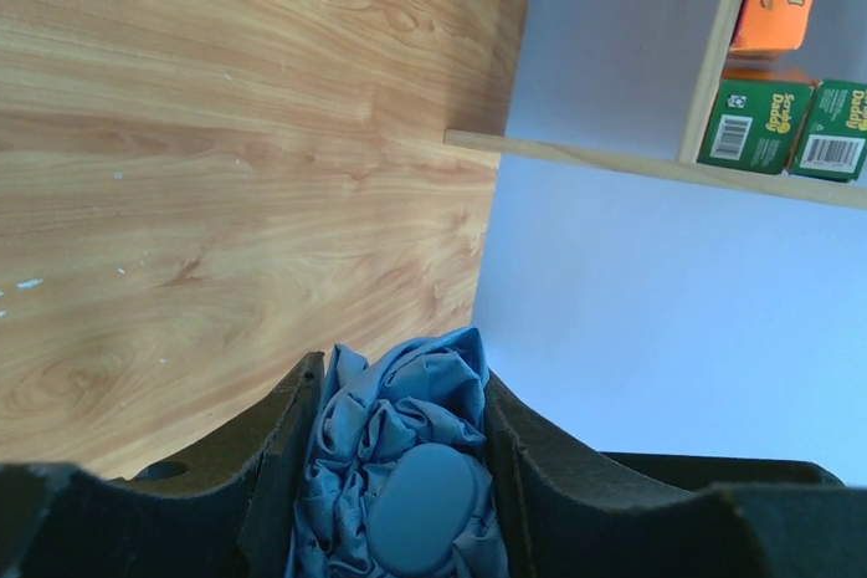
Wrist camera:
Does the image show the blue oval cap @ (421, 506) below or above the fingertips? below
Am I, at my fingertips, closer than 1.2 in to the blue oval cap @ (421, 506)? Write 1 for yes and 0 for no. 0
